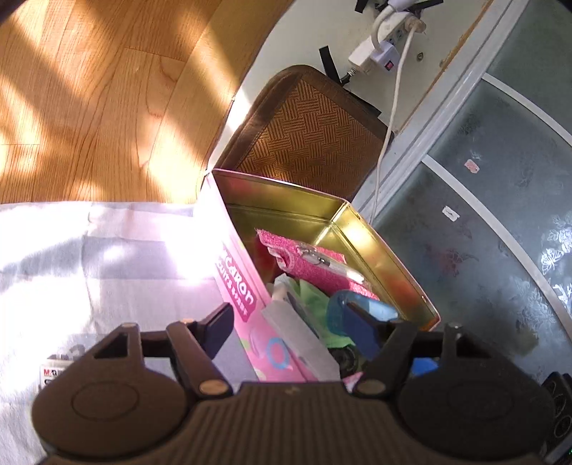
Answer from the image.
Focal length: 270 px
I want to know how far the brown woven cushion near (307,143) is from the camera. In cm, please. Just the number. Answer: 44.9
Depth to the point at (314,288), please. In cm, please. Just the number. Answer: 31.8
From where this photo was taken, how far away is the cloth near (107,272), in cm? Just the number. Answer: 22.0
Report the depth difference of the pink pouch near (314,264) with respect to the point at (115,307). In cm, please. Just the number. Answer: 13.5
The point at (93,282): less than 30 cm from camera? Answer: Yes.
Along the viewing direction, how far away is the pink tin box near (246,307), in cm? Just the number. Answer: 24.8
